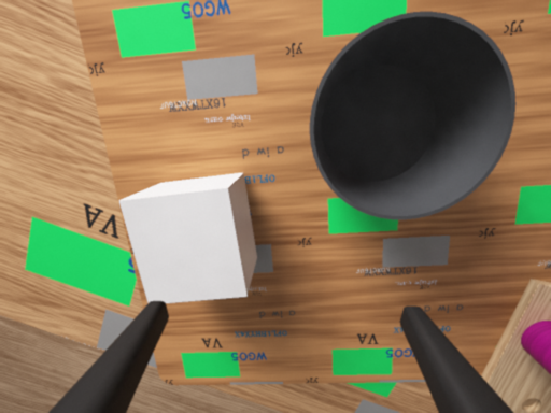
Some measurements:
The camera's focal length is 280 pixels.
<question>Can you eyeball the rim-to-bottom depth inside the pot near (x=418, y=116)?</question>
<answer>Approximately 6.1 centimetres.</answer>
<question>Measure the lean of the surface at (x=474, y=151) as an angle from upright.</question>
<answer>Approximately 7 deg.</answer>
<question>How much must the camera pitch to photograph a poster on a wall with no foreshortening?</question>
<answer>Approximately 74 deg.</answer>
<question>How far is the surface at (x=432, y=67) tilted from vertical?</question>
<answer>Approximately 13 deg.</answer>
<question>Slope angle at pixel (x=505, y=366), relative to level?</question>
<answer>Approximately 0 deg.</answer>
